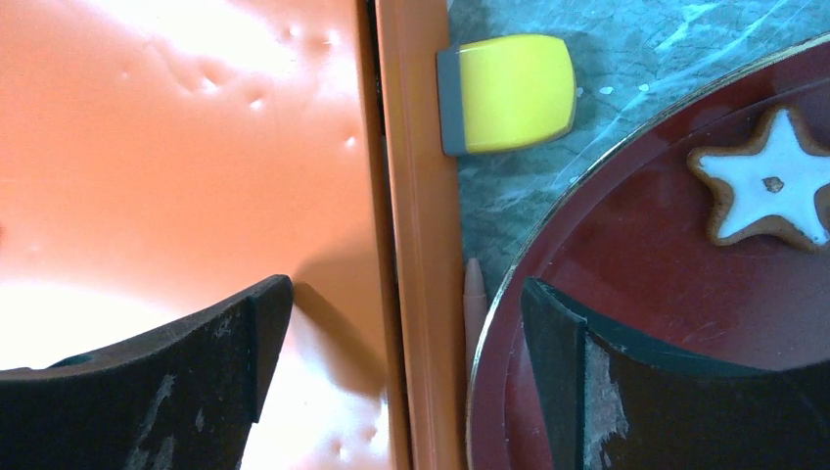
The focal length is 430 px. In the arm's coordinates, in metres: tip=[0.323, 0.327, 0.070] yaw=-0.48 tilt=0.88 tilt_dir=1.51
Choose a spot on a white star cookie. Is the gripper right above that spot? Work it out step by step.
White star cookie: at (764, 176)
Spot straight below the gripper: (406, 286)
Gap right in the picture ~ 0.110 m
Gap up in the picture ~ 0.038 m
Picture right, in the arm's axes = (cos(yaw), sin(yaw)) = (cos(-0.48), sin(-0.48)) = (0.887, -0.462)
Picture up, in the arm's axes = (-sin(yaw), cos(yaw)) = (0.462, 0.887)
Move = gap right * picture right + gap up * picture up = 0.110 * (0.887, -0.462) + 0.038 * (0.462, 0.887) = (0.115, -0.017) m
Target = tip + move = (0.323, 0.327) + (0.115, -0.017) = (0.438, 0.310) m
Length of the move = sqrt(0.115**2 + (-0.017)**2) = 0.116 m
Lined up (within 0.02 m)? 0.116 >= 0.02, so no
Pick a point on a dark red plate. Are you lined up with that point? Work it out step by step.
Dark red plate: at (730, 301)
Spot straight below the gripper: (406, 286)
Gap right in the picture ~ 0.105 m
Gap up in the picture ~ -0.007 m
Picture right, in the arm's axes = (cos(yaw), sin(yaw)) = (cos(-0.48), sin(-0.48)) = (0.887, -0.462)
Picture up, in the arm's axes = (-sin(yaw), cos(yaw)) = (0.462, 0.887)
Move = gap right * picture right + gap up * picture up = 0.105 * (0.887, -0.462) + (-0.007) * (0.462, 0.887) = (0.090, -0.055) m
Target = tip + move = (0.323, 0.327) + (0.090, -0.055) = (0.413, 0.272) m
Length of the move = sqrt(0.090**2 + (-0.055)**2) = 0.105 m
Lined up (within 0.02 m)? 0.105 >= 0.02, so no
